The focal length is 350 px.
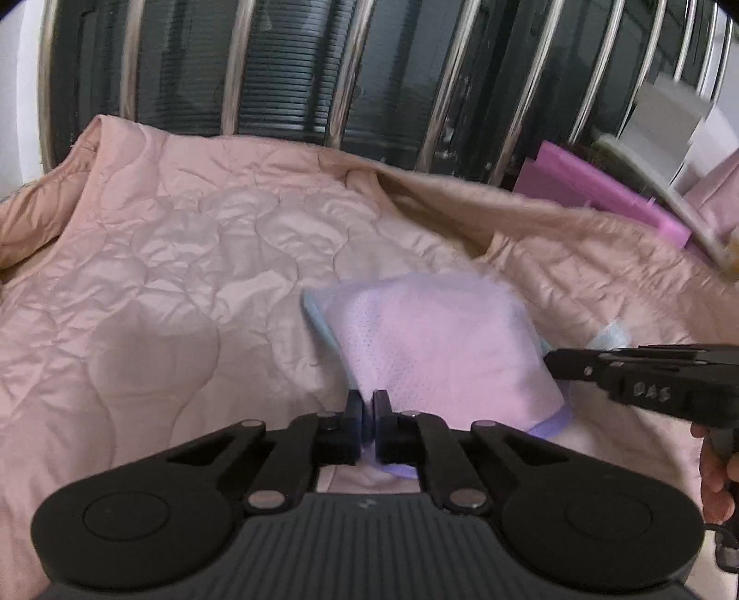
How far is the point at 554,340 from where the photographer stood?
0.246m

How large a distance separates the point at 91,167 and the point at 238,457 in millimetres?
352

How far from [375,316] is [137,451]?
138mm

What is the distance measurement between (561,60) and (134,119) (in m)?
0.615

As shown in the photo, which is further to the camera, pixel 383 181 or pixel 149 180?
pixel 383 181

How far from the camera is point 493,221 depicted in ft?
1.119

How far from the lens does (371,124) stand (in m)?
0.495

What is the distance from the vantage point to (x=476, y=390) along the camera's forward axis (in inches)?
6.93

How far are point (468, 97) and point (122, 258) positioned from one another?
54.5 cm

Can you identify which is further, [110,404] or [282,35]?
[282,35]

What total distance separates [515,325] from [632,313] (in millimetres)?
221

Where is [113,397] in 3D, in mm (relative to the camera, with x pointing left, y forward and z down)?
(132, 140, 43)

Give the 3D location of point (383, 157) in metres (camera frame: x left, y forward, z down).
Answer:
(-0.025, 0.508, -0.248)

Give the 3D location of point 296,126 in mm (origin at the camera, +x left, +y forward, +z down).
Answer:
(101, 430, -265)

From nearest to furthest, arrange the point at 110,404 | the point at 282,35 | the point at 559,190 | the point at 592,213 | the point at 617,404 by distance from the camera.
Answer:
the point at 110,404, the point at 617,404, the point at 592,213, the point at 282,35, the point at 559,190

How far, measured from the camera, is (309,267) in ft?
0.846

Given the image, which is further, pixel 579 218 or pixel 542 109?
pixel 542 109

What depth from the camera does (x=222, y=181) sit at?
335 mm

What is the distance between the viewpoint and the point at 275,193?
340mm

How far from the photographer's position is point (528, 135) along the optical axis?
1.507ft

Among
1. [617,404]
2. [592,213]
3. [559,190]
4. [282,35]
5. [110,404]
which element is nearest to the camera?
[110,404]

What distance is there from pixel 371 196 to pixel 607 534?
0.394 m

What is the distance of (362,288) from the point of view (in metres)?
0.196
